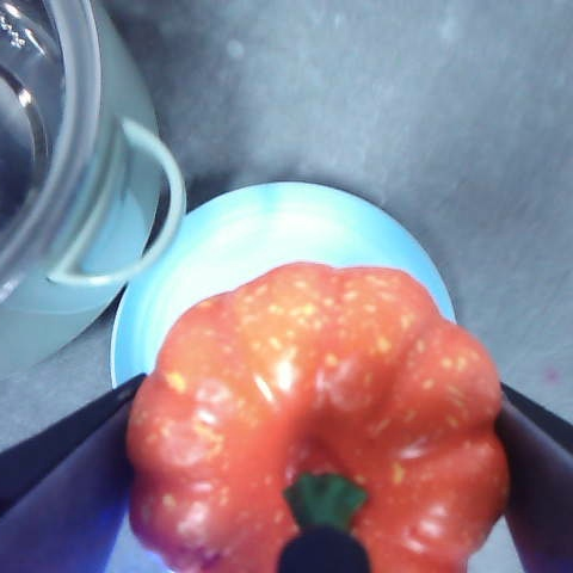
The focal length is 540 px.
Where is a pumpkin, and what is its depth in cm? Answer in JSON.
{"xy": [318, 411], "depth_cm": 9.2}
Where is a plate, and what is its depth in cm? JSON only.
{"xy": [269, 234], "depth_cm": 33.7}
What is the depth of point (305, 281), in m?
0.103
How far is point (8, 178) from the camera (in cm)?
31.6
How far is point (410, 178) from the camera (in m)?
0.355
